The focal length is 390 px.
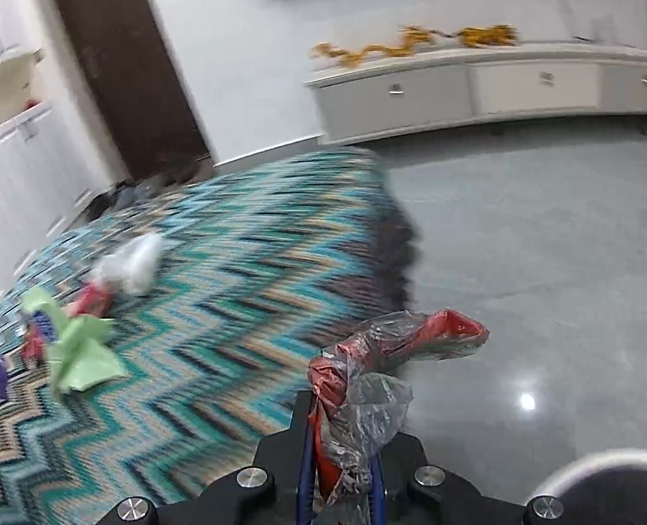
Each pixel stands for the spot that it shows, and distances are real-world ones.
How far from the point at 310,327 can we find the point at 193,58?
1.805m

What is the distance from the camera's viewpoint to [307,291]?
25.5 cm

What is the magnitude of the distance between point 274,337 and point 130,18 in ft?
8.708

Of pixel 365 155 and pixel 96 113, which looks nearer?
pixel 365 155

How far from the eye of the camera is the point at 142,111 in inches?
90.68

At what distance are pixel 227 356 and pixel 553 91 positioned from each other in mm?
1655

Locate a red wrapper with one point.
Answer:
[395,349]

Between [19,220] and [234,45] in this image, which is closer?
[234,45]

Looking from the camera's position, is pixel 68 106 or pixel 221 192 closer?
pixel 221 192

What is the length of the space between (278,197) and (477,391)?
528 millimetres

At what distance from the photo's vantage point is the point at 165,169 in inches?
87.63

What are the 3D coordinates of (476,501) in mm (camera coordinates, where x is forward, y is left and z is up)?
(64, -31, -48)

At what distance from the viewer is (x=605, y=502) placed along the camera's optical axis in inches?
11.15

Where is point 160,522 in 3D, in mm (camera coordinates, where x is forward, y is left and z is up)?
(63, 36, -54)

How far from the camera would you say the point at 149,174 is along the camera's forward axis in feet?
8.522

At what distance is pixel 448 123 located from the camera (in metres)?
1.443

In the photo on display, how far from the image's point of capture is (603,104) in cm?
127.0

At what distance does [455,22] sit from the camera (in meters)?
1.408
